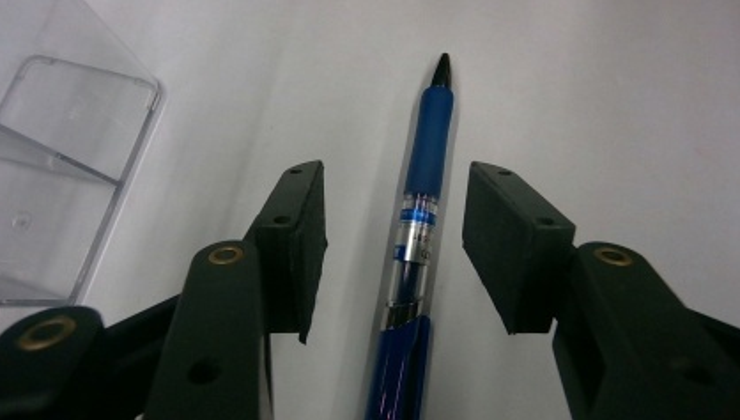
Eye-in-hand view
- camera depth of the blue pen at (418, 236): 12 cm.
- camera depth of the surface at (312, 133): 14 cm.
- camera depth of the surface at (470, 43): 15 cm.
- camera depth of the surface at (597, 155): 14 cm.
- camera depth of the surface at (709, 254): 13 cm.
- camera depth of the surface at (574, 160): 14 cm.
